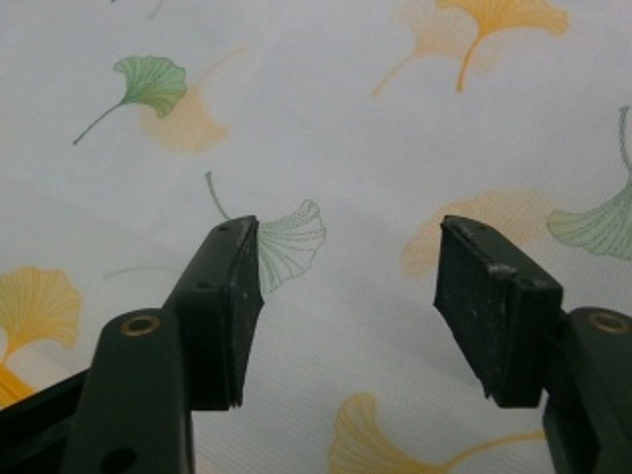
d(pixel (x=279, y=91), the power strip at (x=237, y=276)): not visible
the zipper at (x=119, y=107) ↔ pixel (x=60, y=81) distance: zipper not found
